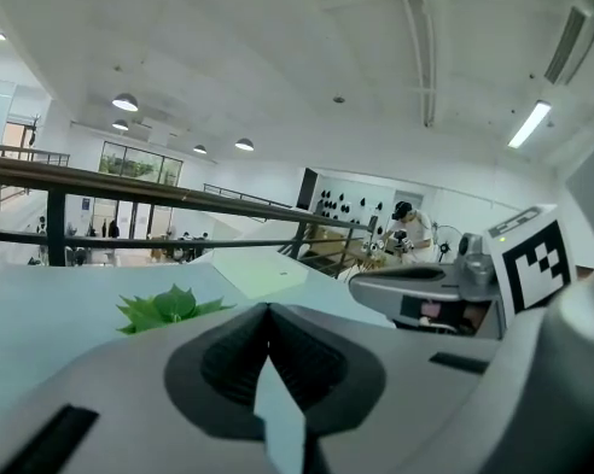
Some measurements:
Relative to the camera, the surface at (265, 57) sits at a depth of 229.1 cm.
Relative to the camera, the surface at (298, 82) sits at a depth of 293.9 cm.
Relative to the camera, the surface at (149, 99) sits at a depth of 325.5 cm.
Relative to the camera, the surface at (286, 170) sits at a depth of 546.8 cm.
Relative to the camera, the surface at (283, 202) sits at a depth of 555.7 cm.
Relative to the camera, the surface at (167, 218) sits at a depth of 697.3 cm.
